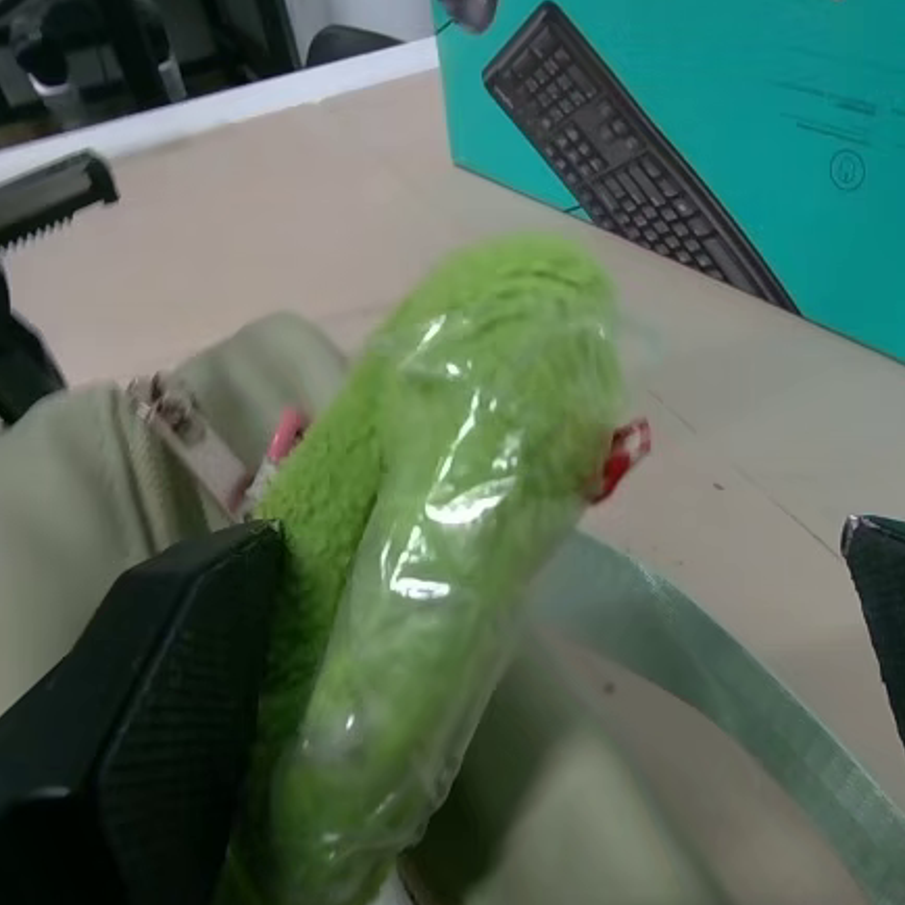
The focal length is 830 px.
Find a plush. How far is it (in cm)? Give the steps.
Location: (457, 543)
Edges: (256, 834), (564, 240)
Apparent size = sqrt((564 - 256)^2 + (834 - 240)^2) = 669 px
True size ≈ 7.2 cm
Depth = focal length * true size / apparent size = 830 * 7.2 / 669 = 8.9 cm
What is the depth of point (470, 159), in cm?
52.3
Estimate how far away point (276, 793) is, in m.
0.081
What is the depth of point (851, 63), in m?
0.300
